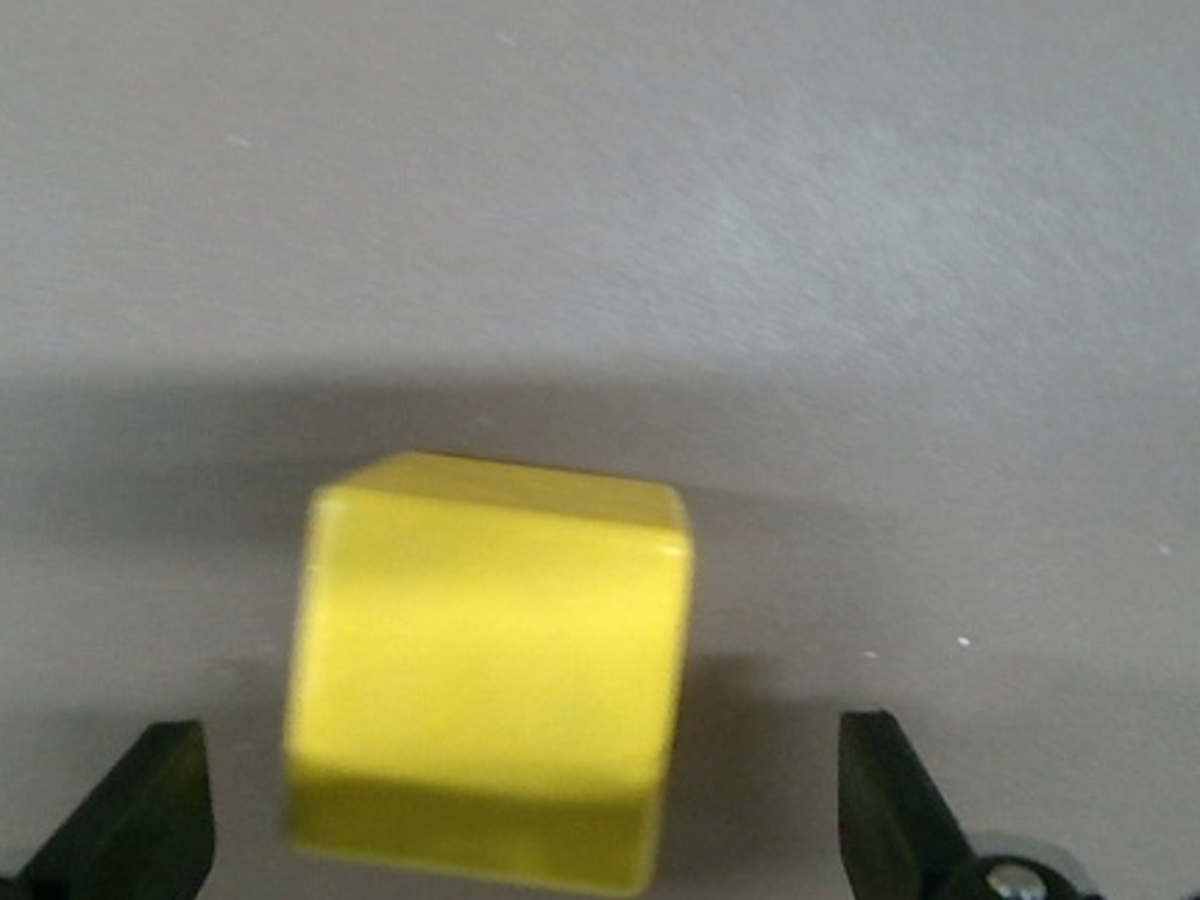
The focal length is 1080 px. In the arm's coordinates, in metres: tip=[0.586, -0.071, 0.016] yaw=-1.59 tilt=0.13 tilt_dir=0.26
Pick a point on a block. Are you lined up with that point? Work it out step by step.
Block: at (491, 619)
Going straight down, the gripper lands at: (528, 773)
Error right in the image ~ -0.003 m
Error up in the image ~ 0.029 m
Image right, in the arm's axes = (cos(yaw), sin(yaw)) = (cos(-1.59), sin(-1.59)) = (-0.019, -1.000)
Image up, in the arm's axes = (-sin(yaw), cos(yaw)) = (1.000, -0.019)
Move = error right * image right + error up * image up = -0.003 * (-0.019, -1.000) + 0.029 * (1.000, -0.019) = (0.029, 0.002) m
Target = tip + move = (0.586, -0.071) + (0.029, 0.002) = (0.615, -0.069) m
Distance to move = sqrt(0.029**2 + 0.002**2) = 0.029 m
Lined up (within 0.02 m)? 0.029 >= 0.02, so no
